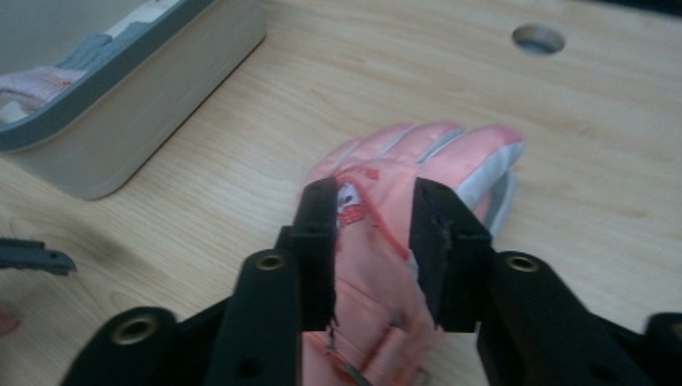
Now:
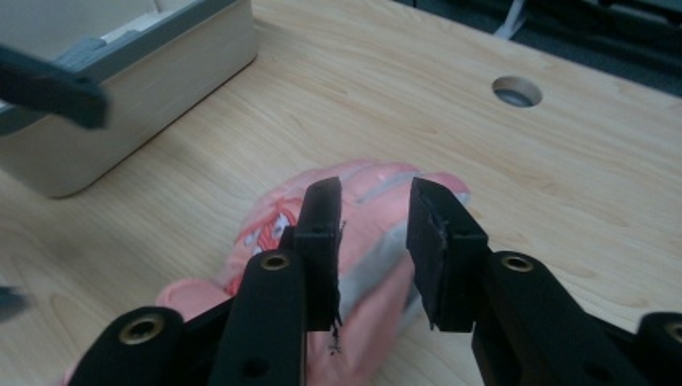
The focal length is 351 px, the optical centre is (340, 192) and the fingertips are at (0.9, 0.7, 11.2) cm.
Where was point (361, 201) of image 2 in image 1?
[421, 161]
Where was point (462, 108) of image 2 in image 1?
[485, 63]
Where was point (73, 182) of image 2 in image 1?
[107, 183]
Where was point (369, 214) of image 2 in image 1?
[433, 173]
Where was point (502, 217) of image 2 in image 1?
[543, 168]
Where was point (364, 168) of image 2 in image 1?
[411, 129]
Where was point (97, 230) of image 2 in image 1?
[141, 227]
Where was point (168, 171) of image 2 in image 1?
[199, 160]
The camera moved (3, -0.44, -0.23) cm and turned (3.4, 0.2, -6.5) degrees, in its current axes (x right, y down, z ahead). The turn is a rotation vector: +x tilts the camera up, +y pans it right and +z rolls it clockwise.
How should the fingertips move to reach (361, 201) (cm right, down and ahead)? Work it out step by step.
Same point in image 1: (421, 161)
Lens distortion: small
Without the rotation = (421, 161) rotated by (-3.4, -0.2, 6.5) degrees = (421, 191)
Parallax in x = 421 - 361 = 60 px
Pixels from centre = 421 - 340 = 81 px
Depth = (focal length × move right - pixels from centre × move ahead) / parallax = (351 × 3 - 81 × (-0.23)) / 60 = (1053 - (-18.63)) / 60 = 1071.63 / 60 = 17.9 cm
Right of the camera = (x - centre x) × depth / focal length = (361 - 340) × 17.9 / 351 = 1.1 cm
Down from the camera = (y - centre y) × depth / focal length = (201 - 192) × 17.9 / 351 = 0.5 cm
From the fingertips = (right, down, depth) - fingertips = (1.1, 0.5, 17.9) - (0.9, 0.7, 11.2) = (0.2, -0.2, 6.7) cm
Between the fingers? no
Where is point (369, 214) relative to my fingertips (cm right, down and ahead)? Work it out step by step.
Same point in image 1: (433, 173)
Lens distortion: small
Without the rotation = (433, 173) rotated by (-3.4, -0.2, 6.5) degrees = (432, 204)
Parallax in x = 432 - 369 = 63 px
Pixels from centre = 432 - 340 = 92 px
Depth = (focal length × move right - pixels from centre × move ahead) / parallax = (351 × 3 - 92 × (-0.23)) / 63 = (1053 - (-21.16)) / 63 = 1074.16 / 63 = 17.1 cm
Right of the camera = (x - centre x) × depth / focal length = (369 - 340) × 17.1 / 351 = 1.4 cm
Down from the camera = (y - centre y) × depth / focal length = (214 - 192) × 17.1 / 351 = 1.1 cm
From the fingertips = (right, down, depth) - fingertips = (1.4, 1.1, 17.1) - (0.9, 0.7, 11.2) = (0.5, 0.4, 5.9) cm
Between the fingers? no
